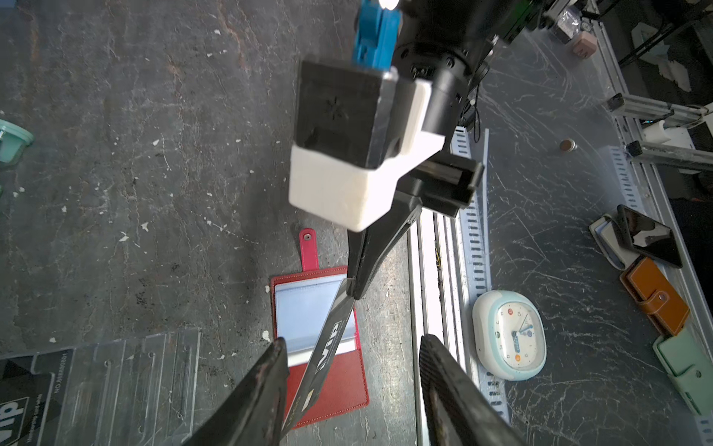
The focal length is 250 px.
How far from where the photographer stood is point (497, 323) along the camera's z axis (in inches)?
13.24

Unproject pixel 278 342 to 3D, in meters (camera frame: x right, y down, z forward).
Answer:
(-0.028, 0.044, 0.089)

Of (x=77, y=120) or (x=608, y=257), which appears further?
(x=608, y=257)

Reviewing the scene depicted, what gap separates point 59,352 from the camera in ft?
0.67

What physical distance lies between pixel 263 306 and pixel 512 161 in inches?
18.93

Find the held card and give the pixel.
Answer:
(328, 348)

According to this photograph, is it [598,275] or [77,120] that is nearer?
[77,120]

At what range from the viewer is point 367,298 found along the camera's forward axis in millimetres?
345

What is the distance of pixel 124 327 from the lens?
0.921 ft

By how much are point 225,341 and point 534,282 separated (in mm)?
459

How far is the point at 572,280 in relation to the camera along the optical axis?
1.379 ft

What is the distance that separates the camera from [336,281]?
335 millimetres

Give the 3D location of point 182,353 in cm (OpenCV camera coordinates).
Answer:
(-19.9, 15.1, 28.5)

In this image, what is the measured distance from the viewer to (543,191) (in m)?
0.46

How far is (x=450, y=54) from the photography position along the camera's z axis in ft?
0.48

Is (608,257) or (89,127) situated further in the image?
(608,257)

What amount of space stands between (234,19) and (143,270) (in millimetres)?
401

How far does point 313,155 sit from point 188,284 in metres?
0.31
